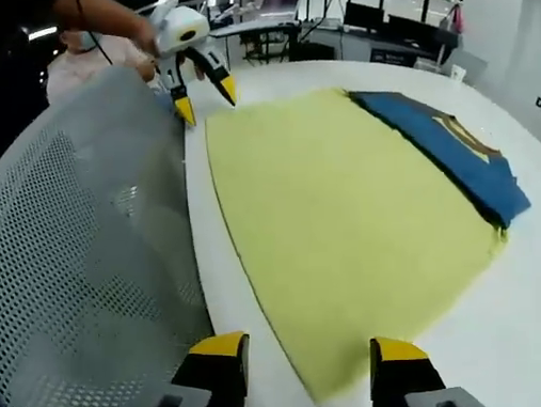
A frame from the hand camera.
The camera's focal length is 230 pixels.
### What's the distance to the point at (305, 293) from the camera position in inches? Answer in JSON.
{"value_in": 5.6}

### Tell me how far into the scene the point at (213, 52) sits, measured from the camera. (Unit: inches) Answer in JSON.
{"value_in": 11.2}

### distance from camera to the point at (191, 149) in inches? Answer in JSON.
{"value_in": 11.1}

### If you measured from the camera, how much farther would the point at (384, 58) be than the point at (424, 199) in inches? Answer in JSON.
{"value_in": 58.8}

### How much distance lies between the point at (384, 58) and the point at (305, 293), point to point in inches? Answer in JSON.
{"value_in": 94.9}

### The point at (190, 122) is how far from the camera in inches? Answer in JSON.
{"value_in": 12.1}

